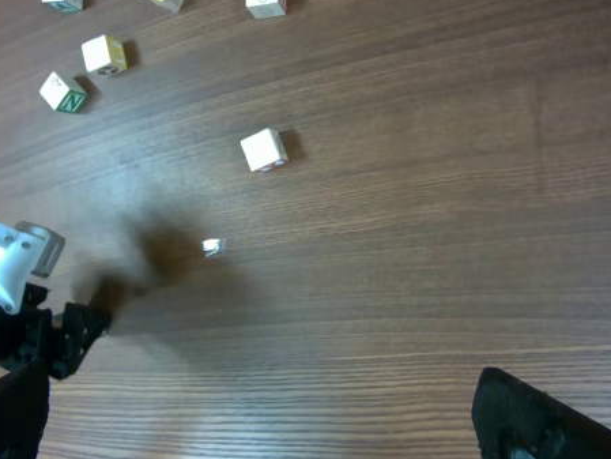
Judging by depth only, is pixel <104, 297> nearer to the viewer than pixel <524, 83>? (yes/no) No.
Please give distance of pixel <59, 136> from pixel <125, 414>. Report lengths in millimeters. 331
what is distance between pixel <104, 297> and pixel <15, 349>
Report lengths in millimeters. 134
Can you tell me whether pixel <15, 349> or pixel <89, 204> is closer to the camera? pixel <15, 349>
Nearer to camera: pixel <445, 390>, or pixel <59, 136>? pixel <445, 390>
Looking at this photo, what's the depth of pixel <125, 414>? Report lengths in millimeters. 489
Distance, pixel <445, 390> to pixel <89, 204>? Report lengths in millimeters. 415
